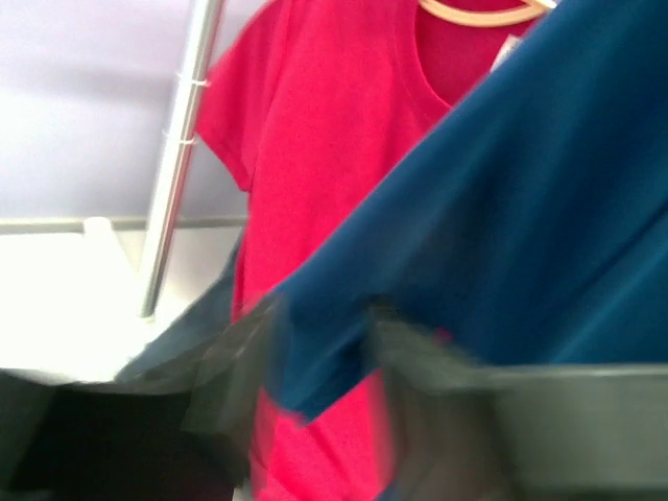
- How far is the t-shirt near x=516, y=235 laterally from where the fingertips are? (Unit: centimetres)
- Right by 6.9 cm.
- how much to nudge the hand left or right for the pole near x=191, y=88
(Unit: centimetres)
- Left by 9.6 cm.
- Determine the axial distance between the fingertips and the t-shirt near x=516, y=235. (Unit: centimetres)
- 1.4 cm.
- Report fingertip-to-red shirt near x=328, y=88 range. (Unit: centimetres)
- 28.9 cm.
- How far is the pole in front of your fingers, counting only the gripper's forward direction? (Unit: centimetres)
- 19.1 cm.
